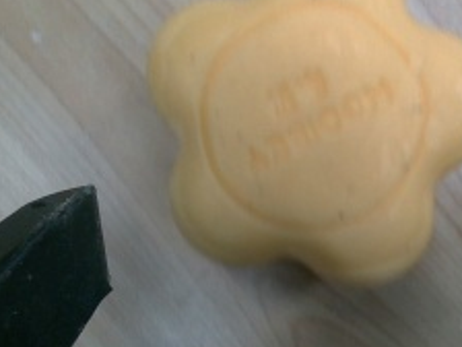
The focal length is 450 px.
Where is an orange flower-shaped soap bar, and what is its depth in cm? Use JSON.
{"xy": [324, 100], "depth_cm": 7.4}
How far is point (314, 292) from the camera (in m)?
0.114
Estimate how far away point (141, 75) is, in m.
0.111
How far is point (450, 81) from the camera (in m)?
0.072
